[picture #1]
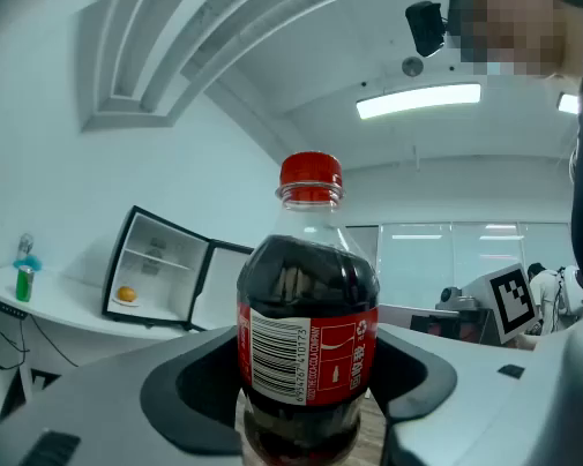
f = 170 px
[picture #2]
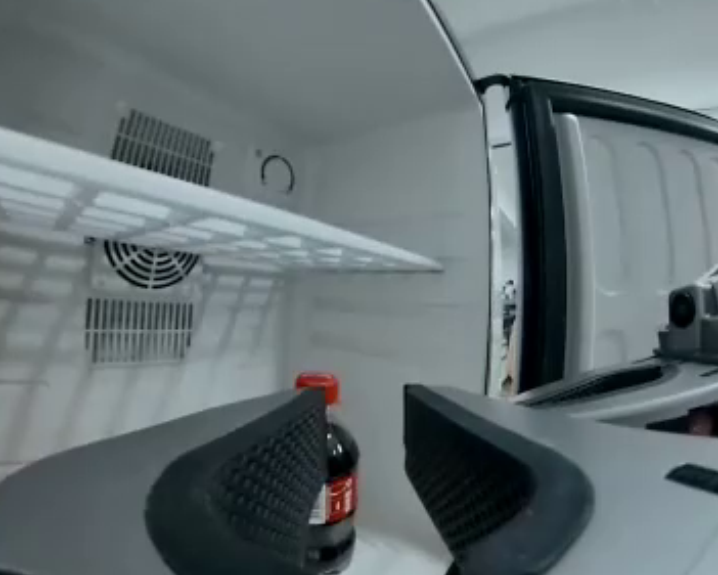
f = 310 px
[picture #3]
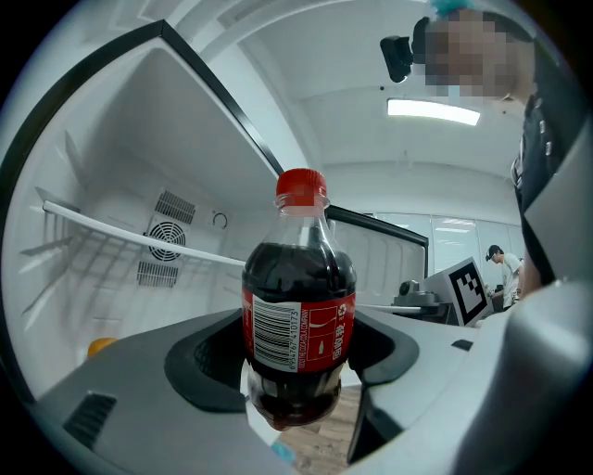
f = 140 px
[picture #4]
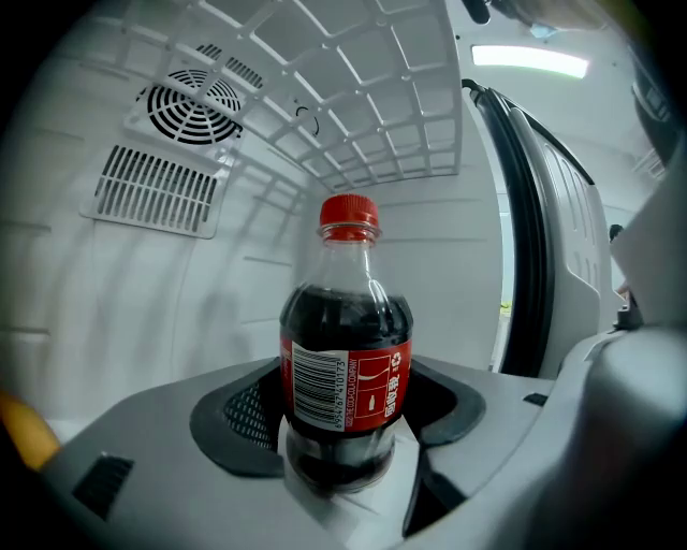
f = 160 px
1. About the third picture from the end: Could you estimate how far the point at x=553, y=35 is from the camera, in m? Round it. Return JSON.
{"estimate_m": 1.7}
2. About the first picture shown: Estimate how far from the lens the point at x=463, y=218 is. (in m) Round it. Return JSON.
{"estimate_m": 1.8}
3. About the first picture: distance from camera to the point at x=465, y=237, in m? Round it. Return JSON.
{"estimate_m": 1.8}
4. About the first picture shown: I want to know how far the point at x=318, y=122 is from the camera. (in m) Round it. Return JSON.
{"estimate_m": 2.2}
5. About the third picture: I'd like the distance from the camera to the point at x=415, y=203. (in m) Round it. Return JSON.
{"estimate_m": 2.0}
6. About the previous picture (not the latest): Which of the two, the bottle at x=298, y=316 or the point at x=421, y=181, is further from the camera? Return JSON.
{"estimate": "point at x=421, y=181"}
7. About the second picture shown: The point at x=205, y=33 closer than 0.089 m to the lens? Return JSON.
{"estimate": false}
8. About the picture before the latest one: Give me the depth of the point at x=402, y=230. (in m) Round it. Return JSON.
{"estimate_m": 0.4}
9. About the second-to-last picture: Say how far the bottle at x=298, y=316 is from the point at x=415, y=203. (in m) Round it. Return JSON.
{"estimate_m": 3.0}
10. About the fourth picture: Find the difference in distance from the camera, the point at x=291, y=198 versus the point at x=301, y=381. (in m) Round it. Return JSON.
{"estimate_m": 0.1}
